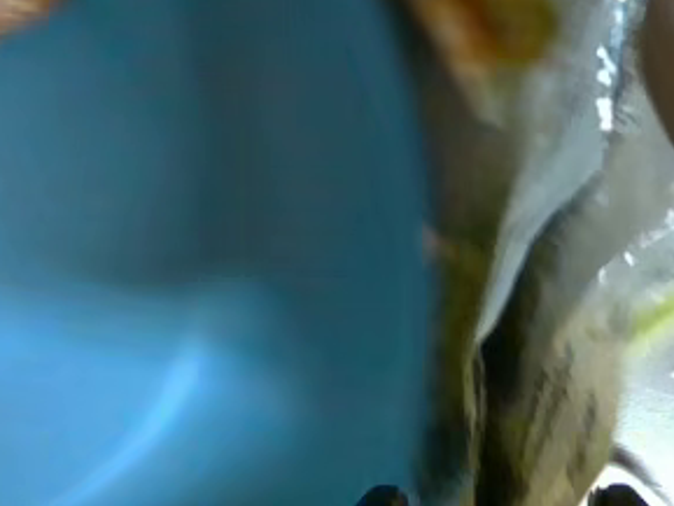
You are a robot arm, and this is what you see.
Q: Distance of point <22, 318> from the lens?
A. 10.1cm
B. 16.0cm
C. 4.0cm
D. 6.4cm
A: B. 16.0cm
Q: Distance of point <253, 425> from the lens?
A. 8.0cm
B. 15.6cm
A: B. 15.6cm
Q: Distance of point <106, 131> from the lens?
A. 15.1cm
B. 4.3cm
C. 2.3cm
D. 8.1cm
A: A. 15.1cm
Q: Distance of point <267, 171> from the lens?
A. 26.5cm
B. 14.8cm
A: B. 14.8cm
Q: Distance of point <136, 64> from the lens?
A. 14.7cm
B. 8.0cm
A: A. 14.7cm
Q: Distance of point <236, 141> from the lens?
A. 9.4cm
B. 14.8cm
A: B. 14.8cm
